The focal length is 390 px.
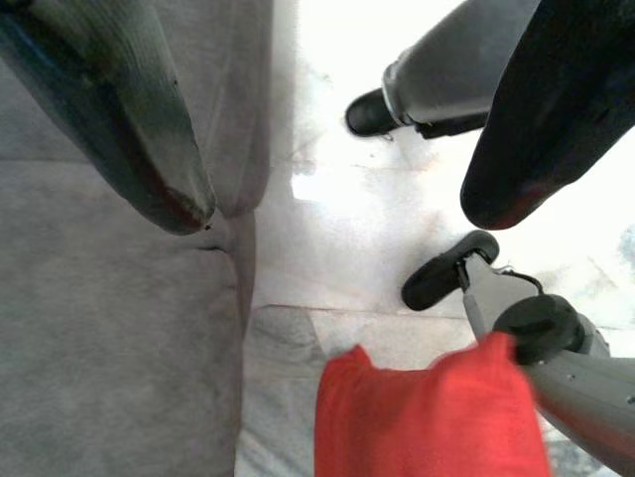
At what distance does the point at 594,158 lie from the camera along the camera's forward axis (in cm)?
6.7

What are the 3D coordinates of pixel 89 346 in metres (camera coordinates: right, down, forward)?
(-0.107, 0.051, 0.180)

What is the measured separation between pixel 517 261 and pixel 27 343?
27.21 inches

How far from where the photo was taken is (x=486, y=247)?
62.3 centimetres

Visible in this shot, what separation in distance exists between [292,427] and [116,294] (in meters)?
0.630

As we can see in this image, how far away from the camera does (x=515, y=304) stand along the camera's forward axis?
14.89 inches

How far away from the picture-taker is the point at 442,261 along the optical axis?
2.080 feet

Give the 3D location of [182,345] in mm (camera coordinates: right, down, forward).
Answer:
(-70, 55, 199)

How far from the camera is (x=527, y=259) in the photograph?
67.7 centimetres

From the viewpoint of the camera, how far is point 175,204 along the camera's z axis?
8.0 centimetres

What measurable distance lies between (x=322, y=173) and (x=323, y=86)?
0.452 feet

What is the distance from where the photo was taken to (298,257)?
0.674 meters

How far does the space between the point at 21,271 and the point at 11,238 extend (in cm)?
2.1

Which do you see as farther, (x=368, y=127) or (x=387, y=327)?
(x=387, y=327)

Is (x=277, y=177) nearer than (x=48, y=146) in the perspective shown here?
No

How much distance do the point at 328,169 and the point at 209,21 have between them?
1.264 ft

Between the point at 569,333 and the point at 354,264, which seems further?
the point at 354,264

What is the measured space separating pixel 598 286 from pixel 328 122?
55.4 cm

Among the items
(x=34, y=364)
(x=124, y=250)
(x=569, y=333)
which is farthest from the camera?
(x=569, y=333)

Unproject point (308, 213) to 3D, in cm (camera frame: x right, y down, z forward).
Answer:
(-2.0, -3.9, 66.2)

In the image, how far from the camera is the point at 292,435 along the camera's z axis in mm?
731

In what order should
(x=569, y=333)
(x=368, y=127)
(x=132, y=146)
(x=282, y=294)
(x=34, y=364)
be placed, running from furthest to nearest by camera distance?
(x=282, y=294), (x=368, y=127), (x=569, y=333), (x=34, y=364), (x=132, y=146)

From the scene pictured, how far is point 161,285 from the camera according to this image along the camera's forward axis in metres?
0.202
